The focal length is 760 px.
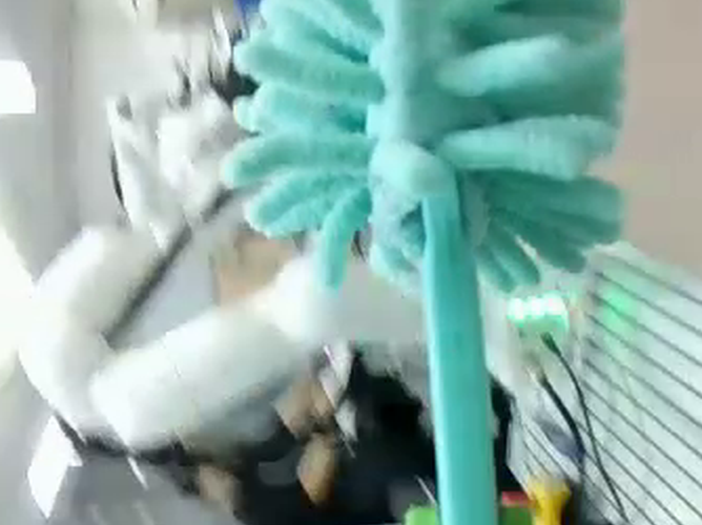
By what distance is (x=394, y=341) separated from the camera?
3.165 ft

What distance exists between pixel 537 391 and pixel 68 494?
4.133 m

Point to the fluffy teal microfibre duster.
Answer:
(429,57)

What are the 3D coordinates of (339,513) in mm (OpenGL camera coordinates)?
(-57, -974, -2835)

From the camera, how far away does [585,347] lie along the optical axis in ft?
3.100

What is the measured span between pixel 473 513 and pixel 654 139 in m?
0.476

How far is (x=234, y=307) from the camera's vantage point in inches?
38.98

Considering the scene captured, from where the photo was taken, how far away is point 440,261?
0.133m

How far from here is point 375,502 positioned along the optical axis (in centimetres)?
285.7

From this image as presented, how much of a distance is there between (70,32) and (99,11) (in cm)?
27.9

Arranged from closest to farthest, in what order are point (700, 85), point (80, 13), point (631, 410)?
point (700, 85)
point (631, 410)
point (80, 13)

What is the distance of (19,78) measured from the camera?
451.4cm

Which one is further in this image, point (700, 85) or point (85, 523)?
point (85, 523)

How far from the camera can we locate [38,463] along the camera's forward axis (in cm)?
432.2

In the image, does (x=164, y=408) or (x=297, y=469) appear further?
(x=297, y=469)

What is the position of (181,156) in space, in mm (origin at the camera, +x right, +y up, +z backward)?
(-265, 168, -1157)

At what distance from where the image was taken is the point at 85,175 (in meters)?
5.837

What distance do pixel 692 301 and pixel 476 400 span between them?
0.670 m
